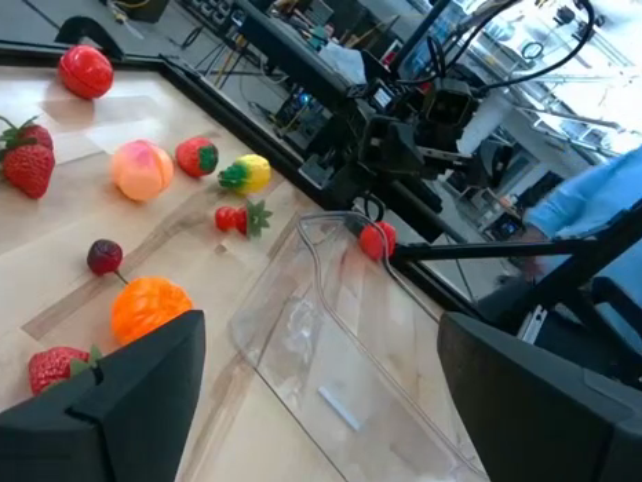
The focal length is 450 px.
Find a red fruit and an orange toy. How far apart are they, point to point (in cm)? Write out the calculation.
Red fruit: pixel (51, 362), depth ~ 20.2 cm
Orange toy: pixel (137, 305), depth ~ 24.5 cm
Gap across the image ~ 3.3 cm
Depth gap = 24.5 - 20.2 = 4.3 cm
Distance = sqrt(gap across the image**2 + depth gap**2) = sqrt(3.3**2 + 4.3**2) = 5.4 cm
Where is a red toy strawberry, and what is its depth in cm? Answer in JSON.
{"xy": [247, 218], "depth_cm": 40.1}
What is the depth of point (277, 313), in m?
0.354
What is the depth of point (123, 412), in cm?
6.4
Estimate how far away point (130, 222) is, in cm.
31.6
